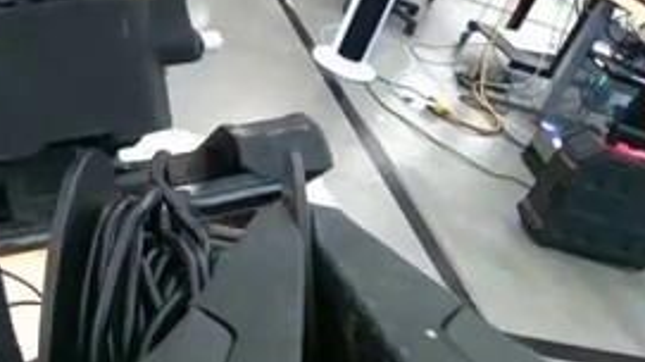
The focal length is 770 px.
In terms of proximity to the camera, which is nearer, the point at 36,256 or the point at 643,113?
the point at 36,256

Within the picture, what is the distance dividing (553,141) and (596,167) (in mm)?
594

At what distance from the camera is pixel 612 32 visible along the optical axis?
11.881 feet

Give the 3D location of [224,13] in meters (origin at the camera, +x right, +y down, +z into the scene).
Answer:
(-0.447, -0.762, 3.408)

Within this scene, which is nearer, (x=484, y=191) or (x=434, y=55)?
(x=484, y=191)

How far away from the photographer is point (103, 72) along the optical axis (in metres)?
0.170

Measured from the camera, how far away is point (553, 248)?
9.076 ft

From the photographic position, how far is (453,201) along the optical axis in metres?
2.744

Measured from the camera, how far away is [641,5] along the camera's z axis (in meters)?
2.983

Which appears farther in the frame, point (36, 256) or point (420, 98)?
point (420, 98)

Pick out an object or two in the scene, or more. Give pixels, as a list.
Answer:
- cord (122, 279)

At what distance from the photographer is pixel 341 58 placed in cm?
345.9

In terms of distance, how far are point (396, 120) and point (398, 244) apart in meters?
0.917

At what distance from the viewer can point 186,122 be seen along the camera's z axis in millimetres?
2431

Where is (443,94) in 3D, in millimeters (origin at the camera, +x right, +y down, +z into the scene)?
(548, -410, 3638)

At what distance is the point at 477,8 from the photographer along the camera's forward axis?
4.675 metres

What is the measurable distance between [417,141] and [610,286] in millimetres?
847

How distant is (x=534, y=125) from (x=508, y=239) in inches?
45.16
